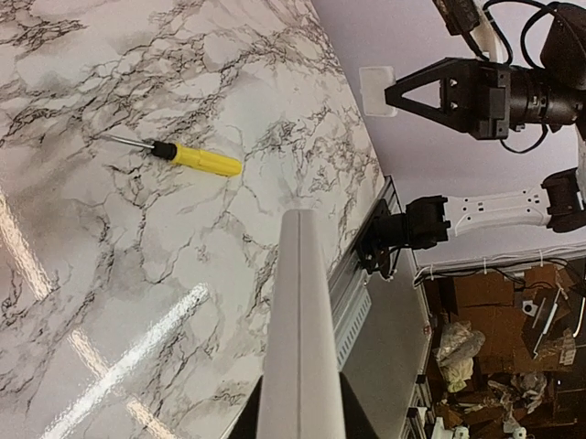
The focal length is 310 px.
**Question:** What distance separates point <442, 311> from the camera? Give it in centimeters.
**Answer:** 213

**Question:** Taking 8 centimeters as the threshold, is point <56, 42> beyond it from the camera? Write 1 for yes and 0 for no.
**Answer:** 1

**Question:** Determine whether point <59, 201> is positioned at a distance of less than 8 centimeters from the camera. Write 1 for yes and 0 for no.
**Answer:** 0

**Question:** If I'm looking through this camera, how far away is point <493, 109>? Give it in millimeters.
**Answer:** 203

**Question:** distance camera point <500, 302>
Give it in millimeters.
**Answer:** 1978

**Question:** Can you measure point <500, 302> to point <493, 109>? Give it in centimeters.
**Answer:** 235

